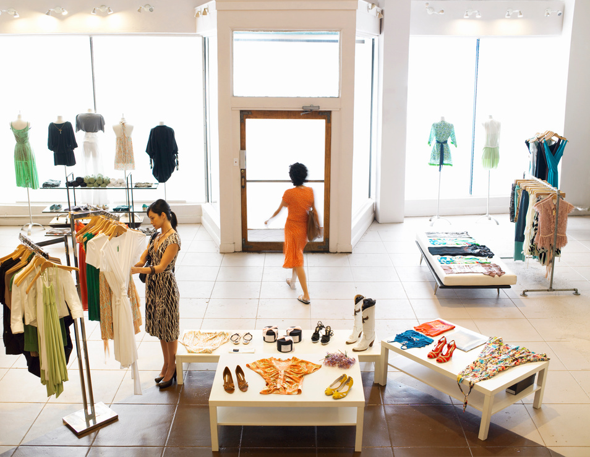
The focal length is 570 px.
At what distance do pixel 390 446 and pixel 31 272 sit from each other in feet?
9.21

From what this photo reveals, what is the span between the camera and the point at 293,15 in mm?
7791

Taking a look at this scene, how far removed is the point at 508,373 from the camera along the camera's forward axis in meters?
4.34

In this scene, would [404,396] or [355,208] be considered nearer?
[404,396]

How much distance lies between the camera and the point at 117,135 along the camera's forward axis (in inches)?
366

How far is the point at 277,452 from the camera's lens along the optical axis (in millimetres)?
4071

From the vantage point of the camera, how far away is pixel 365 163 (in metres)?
10.2

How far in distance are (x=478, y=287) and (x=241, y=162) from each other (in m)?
3.69

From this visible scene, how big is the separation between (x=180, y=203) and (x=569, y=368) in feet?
23.8

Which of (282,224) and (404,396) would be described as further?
(282,224)

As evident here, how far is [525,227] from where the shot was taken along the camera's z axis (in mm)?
7280

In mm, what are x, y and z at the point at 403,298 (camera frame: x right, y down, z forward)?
(1308, 842, 6840)

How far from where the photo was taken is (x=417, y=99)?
11.4m

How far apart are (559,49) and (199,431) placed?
9.57 metres

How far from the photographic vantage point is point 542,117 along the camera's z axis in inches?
432

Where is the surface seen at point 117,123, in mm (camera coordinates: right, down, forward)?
(-2887, -1703, 9251)

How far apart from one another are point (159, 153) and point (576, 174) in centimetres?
760

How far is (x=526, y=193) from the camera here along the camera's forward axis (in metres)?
7.36

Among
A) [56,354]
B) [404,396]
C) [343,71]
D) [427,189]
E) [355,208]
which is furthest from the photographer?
[427,189]

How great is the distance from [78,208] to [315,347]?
5435mm

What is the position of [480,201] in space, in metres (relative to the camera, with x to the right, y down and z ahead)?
(3.61, -0.52, 11.03)

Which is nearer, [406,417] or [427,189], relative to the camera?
[406,417]

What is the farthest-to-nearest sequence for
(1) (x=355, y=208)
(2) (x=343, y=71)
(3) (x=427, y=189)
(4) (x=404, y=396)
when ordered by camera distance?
(3) (x=427, y=189) → (1) (x=355, y=208) → (2) (x=343, y=71) → (4) (x=404, y=396)
